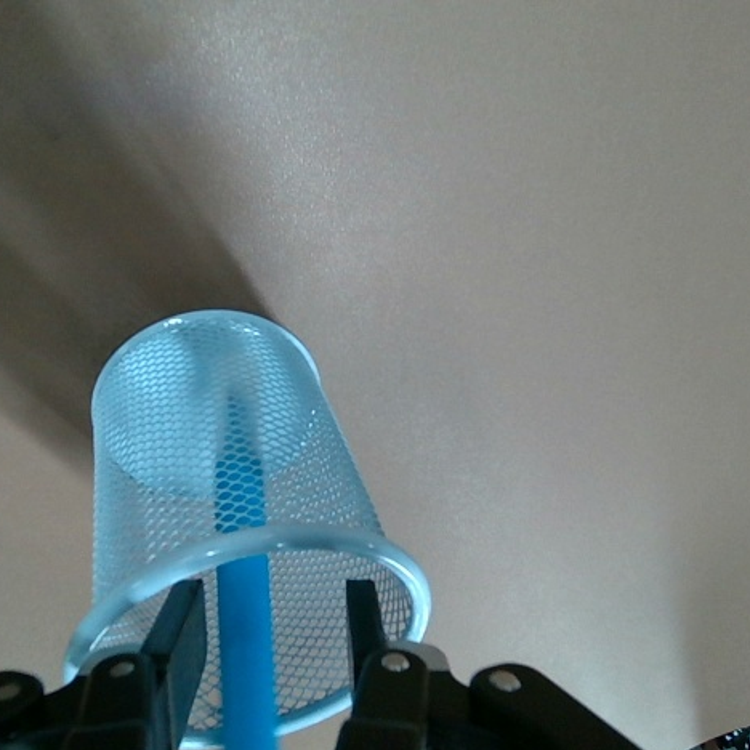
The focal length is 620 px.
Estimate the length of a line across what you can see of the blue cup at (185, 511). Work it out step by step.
Actual size ~ 11.9 cm
Edges: (108, 363), (298, 728)
Size in pixels = sqrt((298 - 108)**2 + (728 - 363)**2) = 411 px
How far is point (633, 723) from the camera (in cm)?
51.9
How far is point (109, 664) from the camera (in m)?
0.12
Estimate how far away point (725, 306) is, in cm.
25.1
